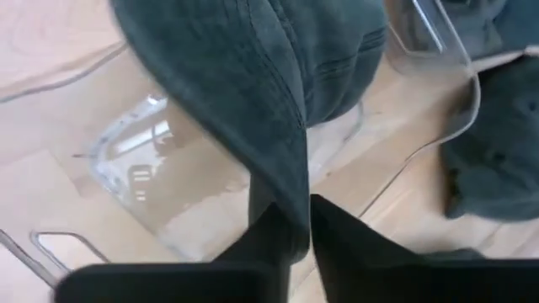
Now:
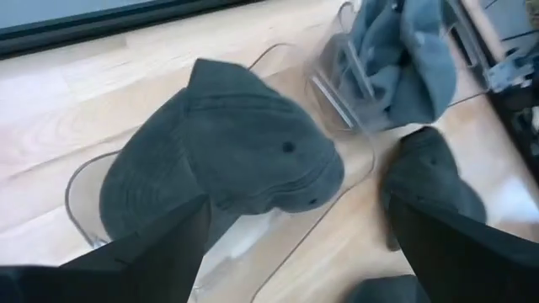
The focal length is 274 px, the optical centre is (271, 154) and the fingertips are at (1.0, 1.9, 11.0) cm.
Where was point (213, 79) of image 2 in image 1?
out of view
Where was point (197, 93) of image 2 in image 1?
out of view
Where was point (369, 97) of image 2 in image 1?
[475, 0]
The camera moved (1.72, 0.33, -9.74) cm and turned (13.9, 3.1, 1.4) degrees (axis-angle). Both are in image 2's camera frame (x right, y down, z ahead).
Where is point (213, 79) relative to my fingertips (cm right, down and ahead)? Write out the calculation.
Match in image 1: out of view, so can't triangulate
Depth by eye ≈ 24.0 cm
Right of the camera = (x - centre x) · depth / focal length = (213 - 271) · 24.0 / 274 = -5.1 cm
Down from the camera = (y - centre y) · depth / focal length = (79 - 154) · 24.0 / 274 = -6.6 cm
Offset = (right, down, depth) - fingertips = (-5.1, -6.6, 24.0) - (1.0, 1.9, 11.0) = (-6.1, -8.5, 13.0) cm
Would closing now pinch that exact spot? no
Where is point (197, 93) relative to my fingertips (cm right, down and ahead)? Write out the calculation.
Match in image 1: out of view, so can't triangulate
Depth by eye ≈ 23.5 cm
Right of the camera = (x - centre x) · depth / focal length = (197 - 271) · 23.5 / 274 = -6.3 cm
Down from the camera = (y - centre y) · depth / focal length = (93 - 154) · 23.5 / 274 = -5.2 cm
Offset = (right, down, depth) - fingertips = (-6.3, -5.2, 23.5) - (1.0, 1.9, 11.0) = (-7.3, -7.1, 12.5) cm
Would closing now pinch that exact spot? no
